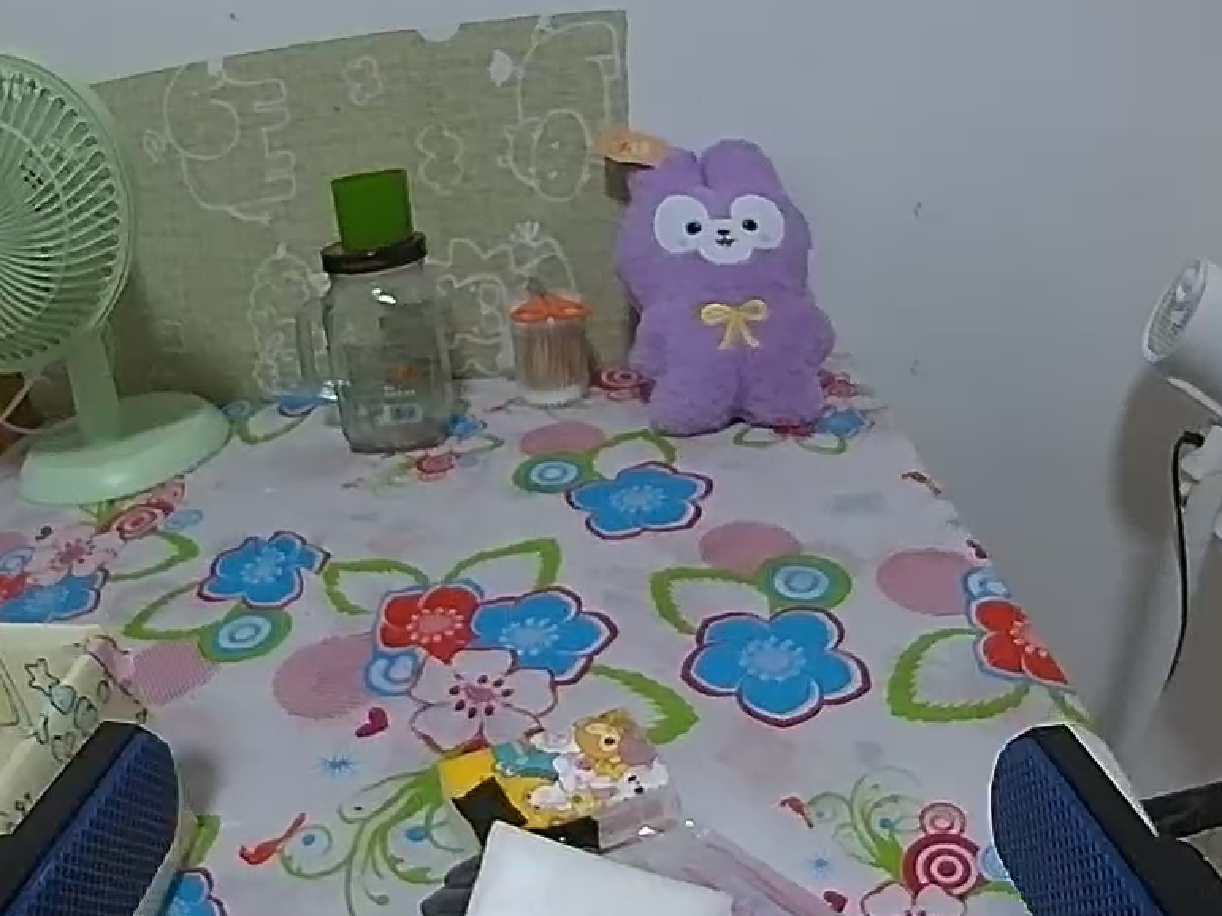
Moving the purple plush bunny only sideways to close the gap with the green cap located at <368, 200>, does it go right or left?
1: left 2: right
1
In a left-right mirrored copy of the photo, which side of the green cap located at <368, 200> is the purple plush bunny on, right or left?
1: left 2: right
1
